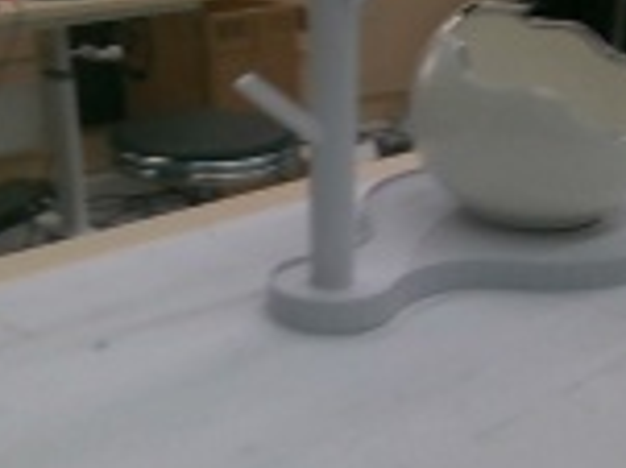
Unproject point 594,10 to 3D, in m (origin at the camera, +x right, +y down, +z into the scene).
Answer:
(1.040, -0.821, 3.419)

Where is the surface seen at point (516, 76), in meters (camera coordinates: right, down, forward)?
(0.114, -0.088, 0.518)

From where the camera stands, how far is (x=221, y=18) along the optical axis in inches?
88.07

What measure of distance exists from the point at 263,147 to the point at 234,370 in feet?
3.46

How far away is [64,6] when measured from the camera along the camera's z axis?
1517 millimetres

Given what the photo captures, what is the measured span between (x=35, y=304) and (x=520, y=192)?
236 mm

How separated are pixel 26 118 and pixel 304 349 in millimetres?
1855

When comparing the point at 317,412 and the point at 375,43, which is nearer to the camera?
the point at 317,412

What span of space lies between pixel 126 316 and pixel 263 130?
1.09m

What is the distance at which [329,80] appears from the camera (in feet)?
1.20

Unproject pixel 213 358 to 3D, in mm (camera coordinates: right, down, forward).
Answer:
(-40, 51, 361)

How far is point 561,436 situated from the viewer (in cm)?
31.0

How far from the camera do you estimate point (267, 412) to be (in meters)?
0.32

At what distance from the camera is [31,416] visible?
316 mm

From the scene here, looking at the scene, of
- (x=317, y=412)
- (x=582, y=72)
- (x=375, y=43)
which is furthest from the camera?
(x=375, y=43)

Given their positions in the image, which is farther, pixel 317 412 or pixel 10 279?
pixel 10 279

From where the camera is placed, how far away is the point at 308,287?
395 millimetres

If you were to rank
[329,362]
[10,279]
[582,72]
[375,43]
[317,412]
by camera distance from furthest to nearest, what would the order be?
[375,43], [582,72], [10,279], [329,362], [317,412]

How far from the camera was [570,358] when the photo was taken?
0.36 m

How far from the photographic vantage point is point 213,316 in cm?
39.8

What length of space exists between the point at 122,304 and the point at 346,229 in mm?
108

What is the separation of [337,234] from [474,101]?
9.9 centimetres

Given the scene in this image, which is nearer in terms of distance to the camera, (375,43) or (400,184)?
(400,184)
